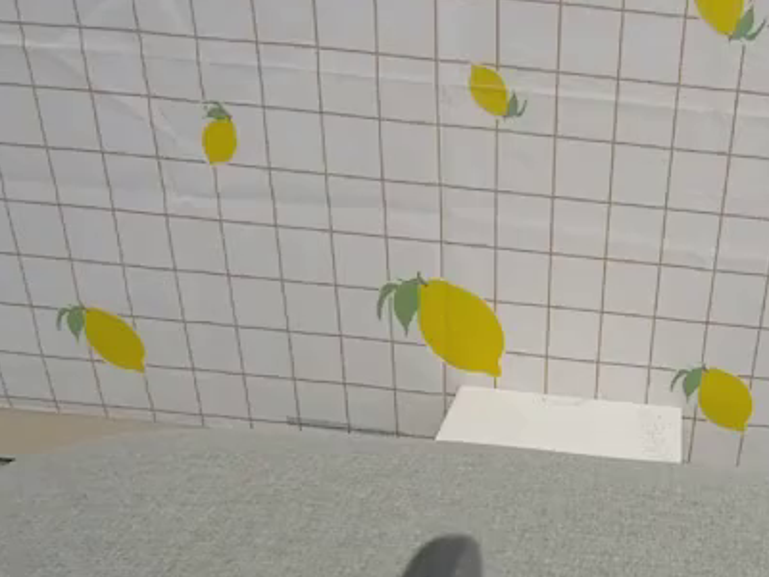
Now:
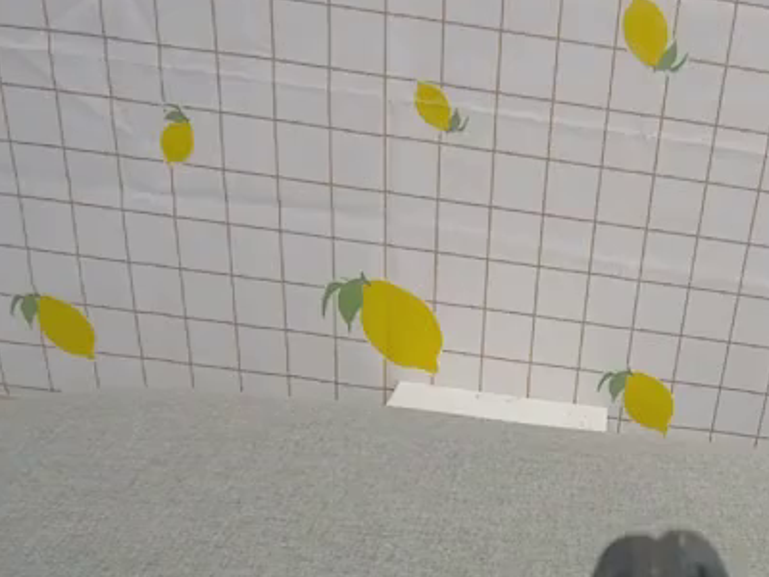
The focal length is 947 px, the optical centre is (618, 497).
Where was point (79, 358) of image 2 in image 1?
[129, 372]
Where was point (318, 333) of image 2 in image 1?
[373, 338]
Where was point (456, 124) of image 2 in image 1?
[514, 108]
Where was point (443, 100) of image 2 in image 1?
[499, 83]
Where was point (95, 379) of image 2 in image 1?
[146, 393]
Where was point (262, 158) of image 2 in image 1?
[309, 154]
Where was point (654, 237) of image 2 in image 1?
[731, 223]
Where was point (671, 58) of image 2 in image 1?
[748, 25]
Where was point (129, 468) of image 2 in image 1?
[171, 540]
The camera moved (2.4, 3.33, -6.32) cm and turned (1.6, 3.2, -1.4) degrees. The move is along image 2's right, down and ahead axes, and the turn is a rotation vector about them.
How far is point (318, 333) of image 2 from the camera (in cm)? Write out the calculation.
Match in image 1: (373, 338)
Lens distortion: small
With the camera's turn undone = (373, 338) rotated by (-1.6, -3.2, 1.4) degrees = (321, 356)
Parallax in y = 356 - 333 = 23 px
Pixels from centre = 356 - 497 = -141 px
Depth = (focal length × move down - pixels from centre × move ahead) / parallax = (947 × 3.33 - (-141) × (-6.32)) / 23 = (3153.51 - 891.12) / 23 = 2262.39 / 23 = 98.4 cm
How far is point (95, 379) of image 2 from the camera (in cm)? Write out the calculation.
Match in image 1: (146, 393)
Lens distortion: small
With the camera's turn undone = (146, 393) rotated by (-1.6, -3.2, 1.4) degrees = (82, 405)
Parallax in y = 405 - 379 = 26 px
Pixels from centre = 405 - 497 = -92 px
Depth = (focal length × move down - pixels from centre × move ahead) / parallax = (947 × 3.33 - (-92) × (-6.32)) / 26 = (3153.51 - 581.44) / 26 = 2572.07 / 26 = 98.9 cm
